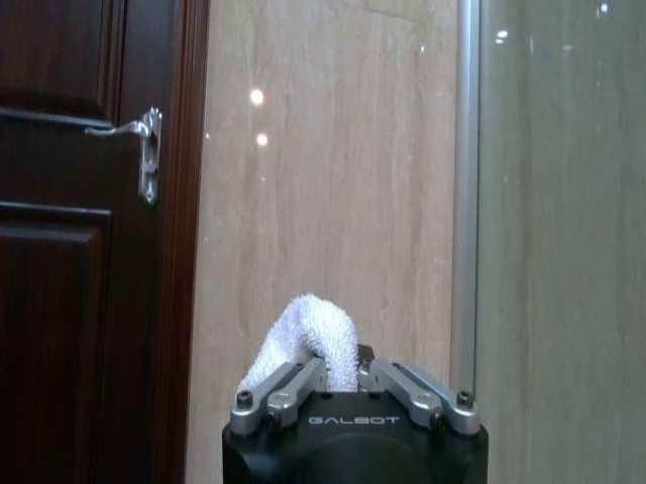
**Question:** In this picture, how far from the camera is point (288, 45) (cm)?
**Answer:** 62.6 centimeters from the camera.

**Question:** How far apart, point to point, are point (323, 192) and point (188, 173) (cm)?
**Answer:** Estimated: 24.3 centimeters.

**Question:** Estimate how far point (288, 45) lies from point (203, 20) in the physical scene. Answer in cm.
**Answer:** Straight line: 15.3 centimeters.

